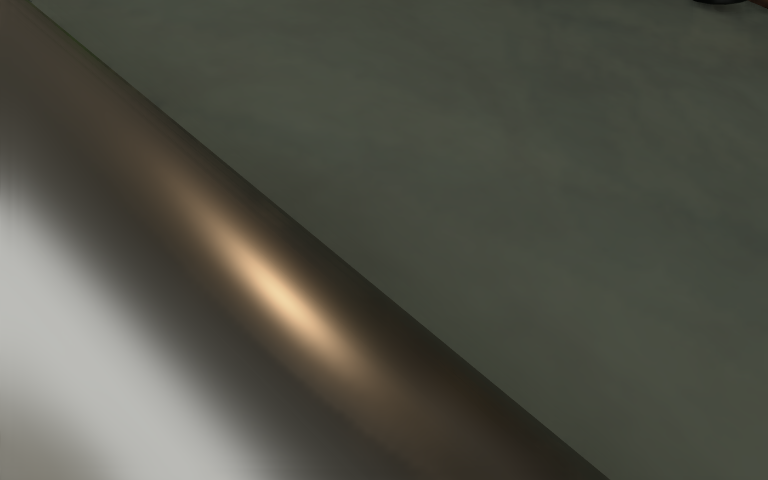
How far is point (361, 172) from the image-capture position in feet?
2.320

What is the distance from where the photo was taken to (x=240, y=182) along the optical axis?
345 millimetres

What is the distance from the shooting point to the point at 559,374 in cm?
54.6

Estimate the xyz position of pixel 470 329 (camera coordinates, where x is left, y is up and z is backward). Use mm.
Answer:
(-92, -96, -566)

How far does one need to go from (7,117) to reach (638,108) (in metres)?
0.933

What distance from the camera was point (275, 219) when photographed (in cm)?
31.3

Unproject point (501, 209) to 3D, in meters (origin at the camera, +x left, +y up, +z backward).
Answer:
(-0.156, 0.040, -0.701)

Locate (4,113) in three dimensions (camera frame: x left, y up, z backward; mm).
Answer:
(212, 71, -296)

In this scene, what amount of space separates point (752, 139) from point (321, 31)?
779mm

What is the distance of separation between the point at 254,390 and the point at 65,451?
0.074 meters

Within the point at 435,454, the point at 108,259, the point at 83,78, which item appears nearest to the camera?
the point at 435,454

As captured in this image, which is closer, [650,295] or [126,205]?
[126,205]

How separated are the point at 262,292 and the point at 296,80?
25.41 inches

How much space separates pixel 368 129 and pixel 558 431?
0.475 meters

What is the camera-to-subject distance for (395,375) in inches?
9.29

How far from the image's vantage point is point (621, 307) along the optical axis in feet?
2.034

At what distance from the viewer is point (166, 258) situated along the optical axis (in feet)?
0.816

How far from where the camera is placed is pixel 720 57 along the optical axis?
3.721ft

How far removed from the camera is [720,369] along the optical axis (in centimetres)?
58.2

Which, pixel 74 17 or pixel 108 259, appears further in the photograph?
pixel 74 17

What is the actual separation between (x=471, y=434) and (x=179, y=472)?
0.116 meters

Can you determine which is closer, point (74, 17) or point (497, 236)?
point (497, 236)

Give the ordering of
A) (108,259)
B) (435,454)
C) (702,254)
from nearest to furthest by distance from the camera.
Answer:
1. (435,454)
2. (108,259)
3. (702,254)
